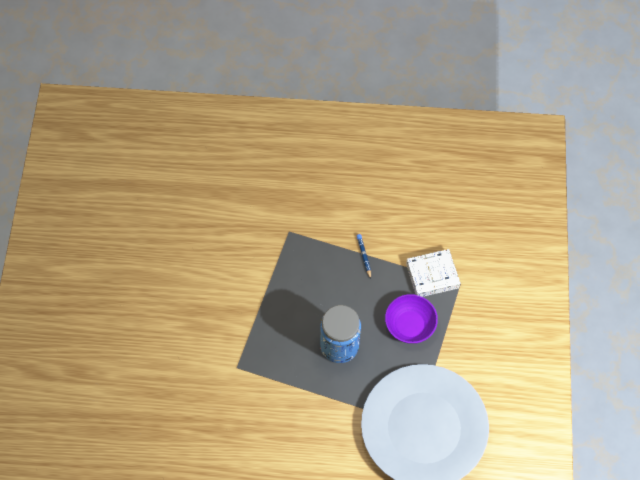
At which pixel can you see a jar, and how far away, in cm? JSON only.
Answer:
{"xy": [340, 334], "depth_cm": 228.4}

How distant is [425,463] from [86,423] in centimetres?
67.1

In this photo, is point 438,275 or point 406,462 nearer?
point 406,462

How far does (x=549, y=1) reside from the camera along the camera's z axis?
11.556 feet

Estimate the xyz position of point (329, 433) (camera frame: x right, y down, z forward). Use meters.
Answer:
(0.019, 0.381, 2.337)

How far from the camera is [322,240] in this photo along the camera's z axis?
2518 millimetres

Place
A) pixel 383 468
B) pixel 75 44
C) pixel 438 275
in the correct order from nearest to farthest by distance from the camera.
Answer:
pixel 383 468, pixel 438 275, pixel 75 44

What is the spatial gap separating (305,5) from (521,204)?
1.24 metres

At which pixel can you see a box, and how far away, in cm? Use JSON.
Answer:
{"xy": [433, 273], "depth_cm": 245.4}

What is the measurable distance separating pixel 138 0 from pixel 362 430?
1.73 meters

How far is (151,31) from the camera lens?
11.388 feet

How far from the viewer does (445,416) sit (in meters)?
2.35

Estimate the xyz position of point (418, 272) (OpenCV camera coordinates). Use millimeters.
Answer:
(204, 67, 2455)

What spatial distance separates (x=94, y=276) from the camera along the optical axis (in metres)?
2.48

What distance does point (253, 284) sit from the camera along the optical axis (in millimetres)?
2474

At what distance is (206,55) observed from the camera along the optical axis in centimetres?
343.6

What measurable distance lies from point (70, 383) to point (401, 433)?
0.67m

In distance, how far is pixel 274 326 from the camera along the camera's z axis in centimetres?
243.2

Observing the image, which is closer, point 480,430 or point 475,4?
point 480,430
